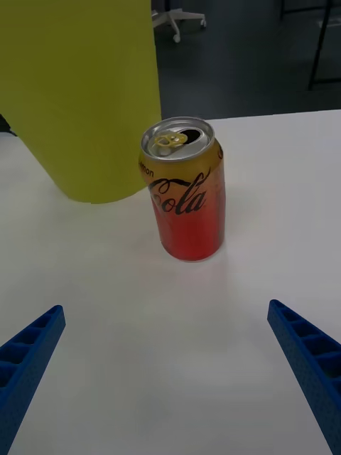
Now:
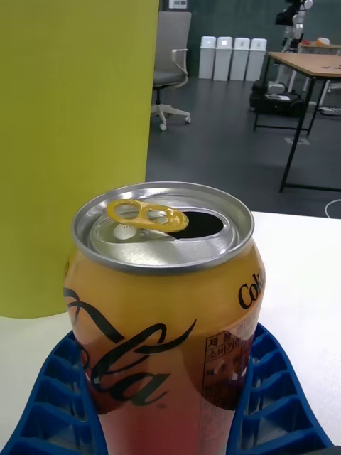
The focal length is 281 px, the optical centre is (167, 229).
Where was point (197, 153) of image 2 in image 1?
[217, 62]
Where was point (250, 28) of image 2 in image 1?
out of view
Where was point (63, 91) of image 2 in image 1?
[109, 67]
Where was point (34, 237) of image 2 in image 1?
[104, 150]
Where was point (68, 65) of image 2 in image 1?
[109, 54]
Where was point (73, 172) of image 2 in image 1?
[119, 109]
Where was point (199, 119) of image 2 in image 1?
[215, 20]
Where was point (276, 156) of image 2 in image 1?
[305, 47]
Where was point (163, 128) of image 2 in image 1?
[177, 40]
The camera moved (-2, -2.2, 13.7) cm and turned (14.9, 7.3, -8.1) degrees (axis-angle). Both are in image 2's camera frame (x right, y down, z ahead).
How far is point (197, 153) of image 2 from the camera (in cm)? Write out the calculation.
In image 1: (217, 62)
Lens distortion: small
Corrected for the turn = (217, 62) rotated by (-14.9, -7.3, 8.1) degrees = (193, 156)
Disparity in x = 193 − 197 = -4 px, too small to triangulate
Depth by eye ≈ 230.8 cm
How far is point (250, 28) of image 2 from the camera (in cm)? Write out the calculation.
In image 1: out of view, so can't triangulate
Depth by eye ≈ 425.1 cm
